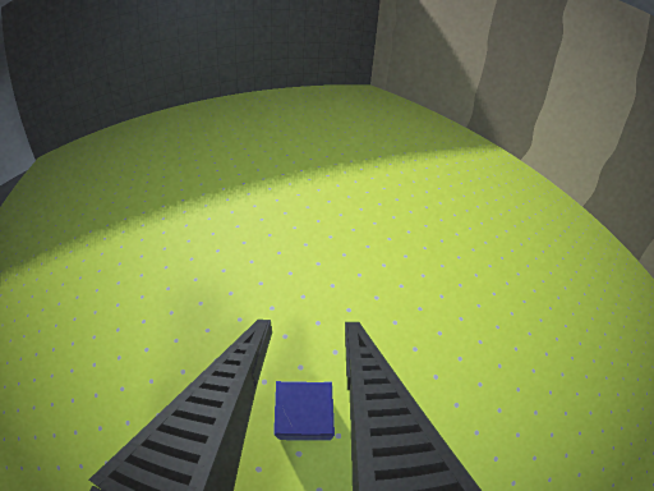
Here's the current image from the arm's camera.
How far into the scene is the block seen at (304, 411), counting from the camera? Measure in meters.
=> Roughly 0.117 meters.
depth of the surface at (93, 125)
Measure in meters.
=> Roughly 0.488 meters.
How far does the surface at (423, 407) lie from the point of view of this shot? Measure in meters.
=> Roughly 0.144 meters.
